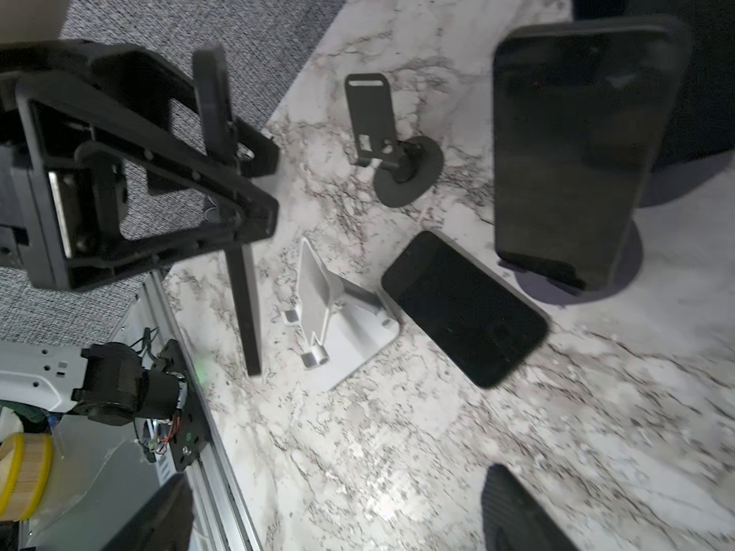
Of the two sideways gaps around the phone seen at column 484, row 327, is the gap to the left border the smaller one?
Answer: No
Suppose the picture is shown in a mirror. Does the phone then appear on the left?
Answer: Yes
